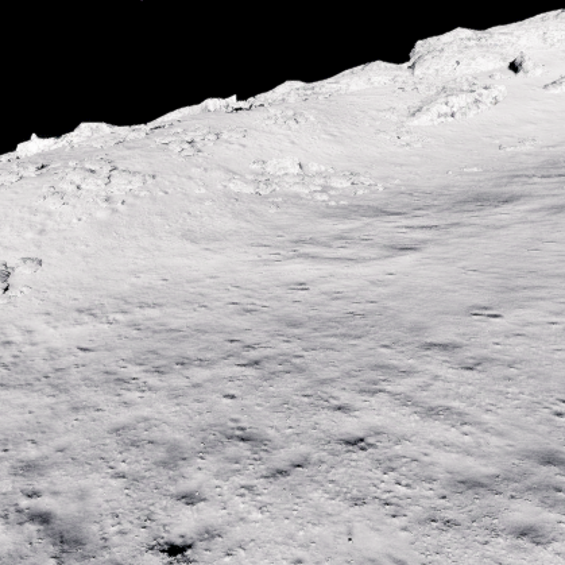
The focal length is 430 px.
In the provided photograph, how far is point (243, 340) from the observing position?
1410cm

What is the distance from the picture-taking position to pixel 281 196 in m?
29.2

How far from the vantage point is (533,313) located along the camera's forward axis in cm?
1393

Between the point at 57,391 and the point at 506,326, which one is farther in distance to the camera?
the point at 506,326

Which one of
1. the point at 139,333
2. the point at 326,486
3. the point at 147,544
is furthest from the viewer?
the point at 139,333

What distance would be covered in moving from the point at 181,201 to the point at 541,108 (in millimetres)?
37854

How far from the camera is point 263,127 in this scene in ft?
139

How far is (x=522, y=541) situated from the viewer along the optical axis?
720cm

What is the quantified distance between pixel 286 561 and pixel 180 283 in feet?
46.6

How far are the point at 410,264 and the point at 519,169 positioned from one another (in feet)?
65.8

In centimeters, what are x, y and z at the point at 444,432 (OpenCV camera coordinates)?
(337, 319, 959)

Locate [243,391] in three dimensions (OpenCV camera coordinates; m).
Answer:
(-1.09, 2.92, 11.43)

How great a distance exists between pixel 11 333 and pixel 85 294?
370 centimetres

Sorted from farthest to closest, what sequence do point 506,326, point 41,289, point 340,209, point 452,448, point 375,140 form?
point 375,140 → point 340,209 → point 41,289 → point 506,326 → point 452,448

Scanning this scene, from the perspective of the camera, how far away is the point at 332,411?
10.4 metres

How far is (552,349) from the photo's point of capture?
12.1 metres

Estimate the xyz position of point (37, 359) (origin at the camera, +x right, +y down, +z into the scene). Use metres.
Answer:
(-8.77, 2.74, 14.39)

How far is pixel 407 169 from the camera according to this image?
3481cm

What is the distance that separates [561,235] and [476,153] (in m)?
20.7

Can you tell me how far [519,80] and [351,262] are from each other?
45.5 metres

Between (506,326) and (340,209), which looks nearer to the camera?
(506,326)

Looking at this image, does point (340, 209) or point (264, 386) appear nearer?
point (264, 386)

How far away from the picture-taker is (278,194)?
29351mm
